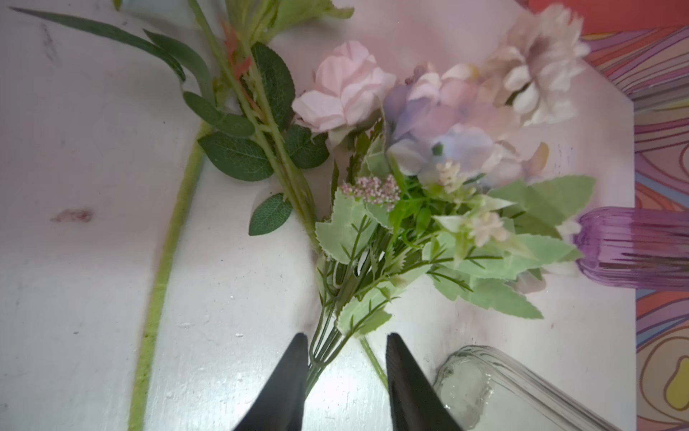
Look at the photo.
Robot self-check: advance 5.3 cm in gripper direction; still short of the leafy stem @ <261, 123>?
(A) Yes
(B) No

A

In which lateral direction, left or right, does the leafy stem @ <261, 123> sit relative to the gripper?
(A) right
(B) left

B

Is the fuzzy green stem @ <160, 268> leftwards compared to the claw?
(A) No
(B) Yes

B

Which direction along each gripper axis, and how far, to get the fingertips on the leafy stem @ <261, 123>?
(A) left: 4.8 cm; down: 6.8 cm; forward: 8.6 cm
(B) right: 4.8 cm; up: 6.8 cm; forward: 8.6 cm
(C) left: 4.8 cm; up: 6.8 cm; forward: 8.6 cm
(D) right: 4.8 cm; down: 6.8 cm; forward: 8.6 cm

C

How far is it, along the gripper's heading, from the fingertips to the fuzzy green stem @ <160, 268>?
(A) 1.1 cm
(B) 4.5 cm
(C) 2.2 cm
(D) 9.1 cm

B

